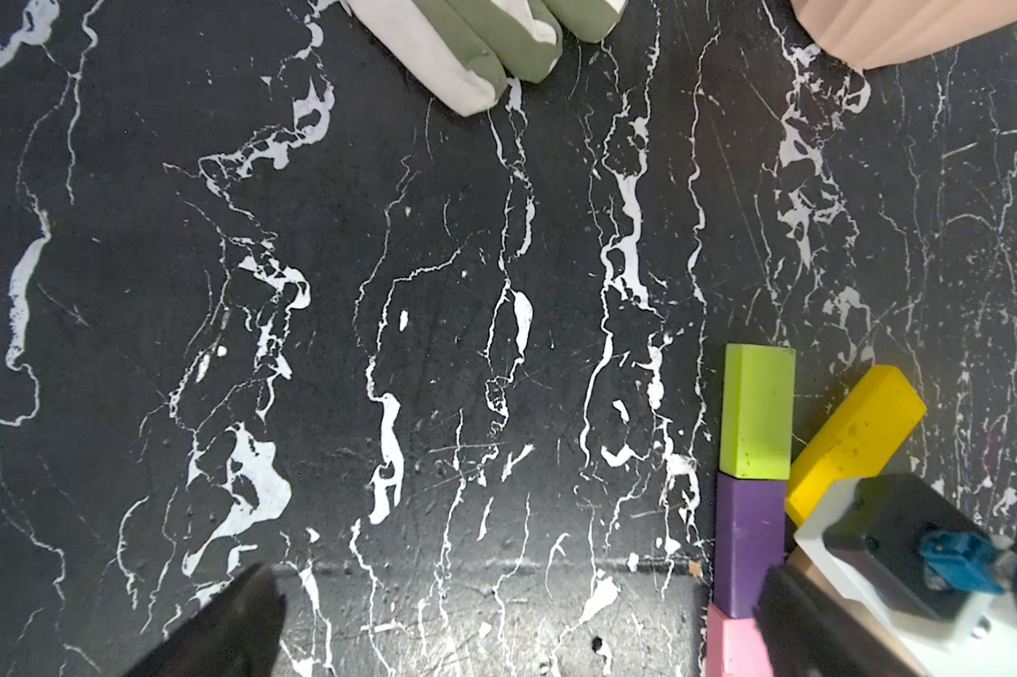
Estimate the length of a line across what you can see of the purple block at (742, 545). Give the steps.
True span ≈ 3.2 cm
Opposite edges: (715, 545), (784, 547)
Apparent span = sqrt((784 - 715)^2 + (547 - 545)^2) = 69 px
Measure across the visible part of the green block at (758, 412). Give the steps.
True span ≈ 3.4 cm
Opposite edges: (723, 410), (792, 414)
Apparent span = sqrt((792 - 723)^2 + (414 - 410)^2) = 69 px
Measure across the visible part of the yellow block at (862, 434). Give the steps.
True span ≈ 9.3 cm
Opposite edges: (794, 520), (906, 380)
Apparent span = sqrt((906 - 794)^2 + (520 - 380)^2) = 179 px
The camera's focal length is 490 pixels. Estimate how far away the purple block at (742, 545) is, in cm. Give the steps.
Distance from the camera = focal length * true span / apparent span = 490 * 3.2 / 69 = 22.7 cm
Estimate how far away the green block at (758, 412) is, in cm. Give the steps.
Distance from the camera = focal length * true span / apparent span = 490 * 3.4 / 69 = 24.1 cm
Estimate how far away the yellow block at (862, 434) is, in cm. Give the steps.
Distance from the camera = focal length * true span / apparent span = 490 * 9.3 / 179 = 25.5 cm
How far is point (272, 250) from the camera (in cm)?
21.0
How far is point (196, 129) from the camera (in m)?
0.206
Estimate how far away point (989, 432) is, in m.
0.285
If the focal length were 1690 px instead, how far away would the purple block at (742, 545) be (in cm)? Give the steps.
Distance from the camera = focal length * true span / apparent span = 1690 * 3.2 / 69 = 78.4 cm
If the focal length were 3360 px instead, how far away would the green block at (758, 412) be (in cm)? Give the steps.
Distance from the camera = focal length * true span / apparent span = 3360 * 3.4 / 69 = 165.6 cm
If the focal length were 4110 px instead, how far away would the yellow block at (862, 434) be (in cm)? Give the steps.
Distance from the camera = focal length * true span / apparent span = 4110 * 9.3 / 179 = 213.5 cm
